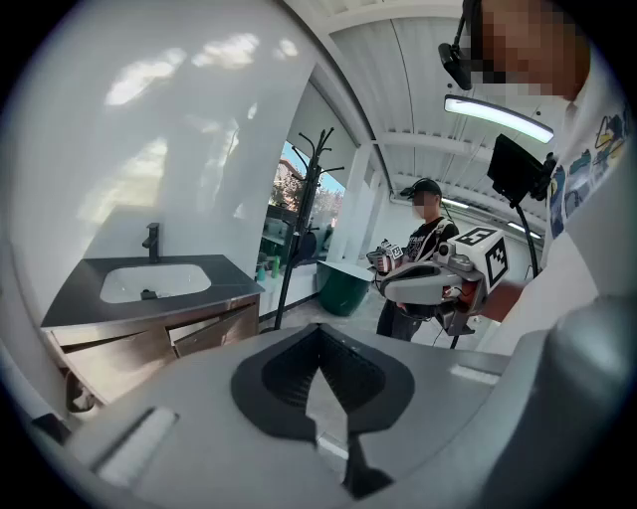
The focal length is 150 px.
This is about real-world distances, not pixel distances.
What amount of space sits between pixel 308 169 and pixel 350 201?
147.3 centimetres

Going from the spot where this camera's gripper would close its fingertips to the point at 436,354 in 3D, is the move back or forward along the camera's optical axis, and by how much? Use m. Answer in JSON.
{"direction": "back", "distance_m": 0.058}

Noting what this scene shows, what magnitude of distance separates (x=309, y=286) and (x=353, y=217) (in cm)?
132.4

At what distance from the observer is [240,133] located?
2.244 ft

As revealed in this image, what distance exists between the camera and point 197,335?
39.2 centimetres

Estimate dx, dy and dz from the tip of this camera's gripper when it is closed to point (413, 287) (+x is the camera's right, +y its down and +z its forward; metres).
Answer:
(0.103, -0.012, 0.047)

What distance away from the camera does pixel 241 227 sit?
0.916 meters

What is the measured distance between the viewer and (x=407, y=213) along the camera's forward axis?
3603 millimetres

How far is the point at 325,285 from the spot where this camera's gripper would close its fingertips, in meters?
1.642

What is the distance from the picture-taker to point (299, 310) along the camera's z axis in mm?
1648

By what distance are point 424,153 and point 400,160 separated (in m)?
0.573

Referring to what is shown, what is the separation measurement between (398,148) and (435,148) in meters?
0.674

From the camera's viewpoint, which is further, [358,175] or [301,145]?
[358,175]

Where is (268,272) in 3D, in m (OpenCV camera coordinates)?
(-0.492, 0.198, 1.420)

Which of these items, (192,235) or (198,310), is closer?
(198,310)

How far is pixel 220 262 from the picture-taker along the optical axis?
0.755m

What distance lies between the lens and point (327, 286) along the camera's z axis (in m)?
1.694

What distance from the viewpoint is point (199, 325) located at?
397 mm

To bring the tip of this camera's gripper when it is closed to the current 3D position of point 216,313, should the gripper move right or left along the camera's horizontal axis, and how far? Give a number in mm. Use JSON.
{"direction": "left", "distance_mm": 368}

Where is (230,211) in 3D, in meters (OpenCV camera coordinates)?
(-0.535, -0.252, 0.820)

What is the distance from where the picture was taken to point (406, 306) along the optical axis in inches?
6.97

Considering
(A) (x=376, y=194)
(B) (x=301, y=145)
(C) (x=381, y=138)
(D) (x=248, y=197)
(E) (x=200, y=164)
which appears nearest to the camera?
(E) (x=200, y=164)

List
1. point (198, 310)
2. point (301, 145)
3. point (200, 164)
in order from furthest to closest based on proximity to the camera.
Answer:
point (301, 145), point (200, 164), point (198, 310)

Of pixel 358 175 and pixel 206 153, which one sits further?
pixel 358 175

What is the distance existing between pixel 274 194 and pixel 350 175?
1429 mm

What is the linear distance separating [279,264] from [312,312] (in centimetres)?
68.8

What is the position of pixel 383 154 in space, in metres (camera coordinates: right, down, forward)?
(1.160, -1.757, 2.283)
